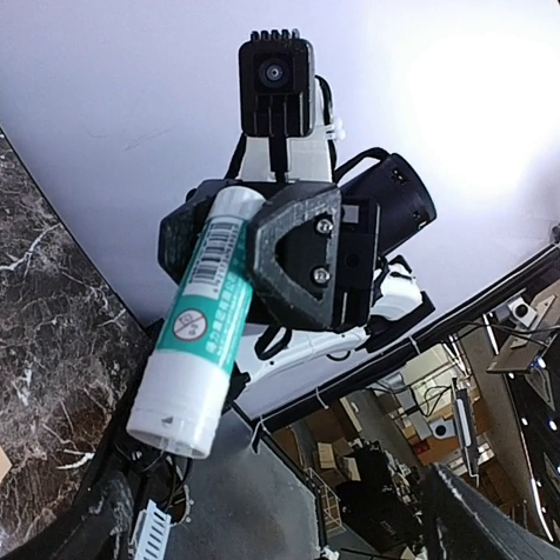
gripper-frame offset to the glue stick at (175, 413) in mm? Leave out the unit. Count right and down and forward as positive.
[-29, -8, 20]
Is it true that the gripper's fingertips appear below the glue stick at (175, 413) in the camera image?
yes
